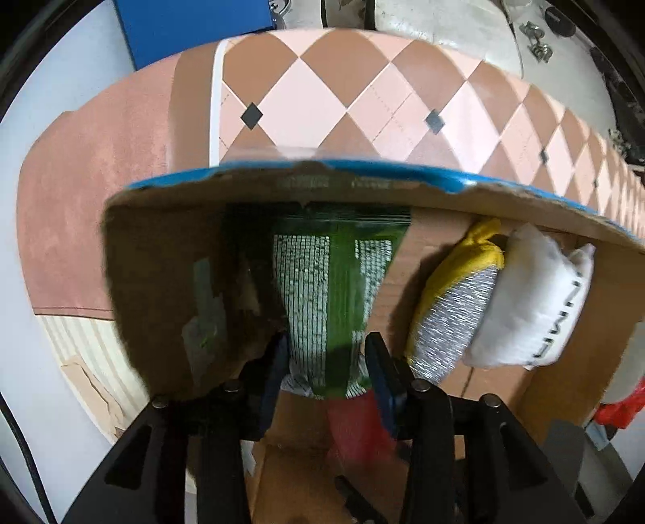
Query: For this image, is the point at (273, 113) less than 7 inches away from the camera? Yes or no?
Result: yes
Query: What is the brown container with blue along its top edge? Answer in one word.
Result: Box
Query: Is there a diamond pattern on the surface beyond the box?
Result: Yes, there is a pink and brown diamond pattern there.
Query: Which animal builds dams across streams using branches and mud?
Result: The beaver
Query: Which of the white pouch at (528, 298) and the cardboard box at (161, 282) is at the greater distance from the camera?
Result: the white pouch
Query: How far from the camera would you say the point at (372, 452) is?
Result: 6 inches
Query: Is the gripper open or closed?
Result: It is open
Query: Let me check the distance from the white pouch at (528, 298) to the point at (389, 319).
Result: 4 inches
